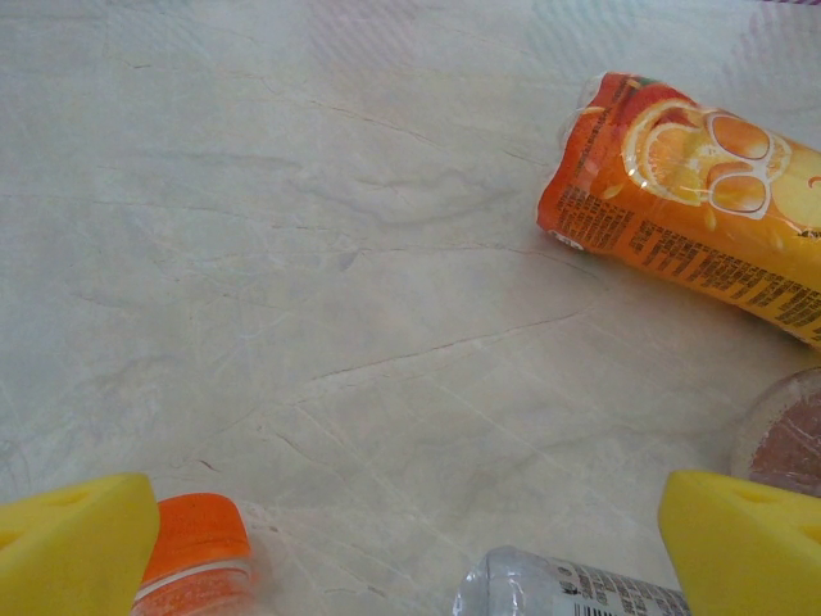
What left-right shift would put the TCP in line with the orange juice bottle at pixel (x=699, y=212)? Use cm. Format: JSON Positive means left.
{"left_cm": -9}
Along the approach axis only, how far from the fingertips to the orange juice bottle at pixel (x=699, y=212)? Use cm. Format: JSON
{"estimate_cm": 9}
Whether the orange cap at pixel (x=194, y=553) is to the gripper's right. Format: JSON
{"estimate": false}
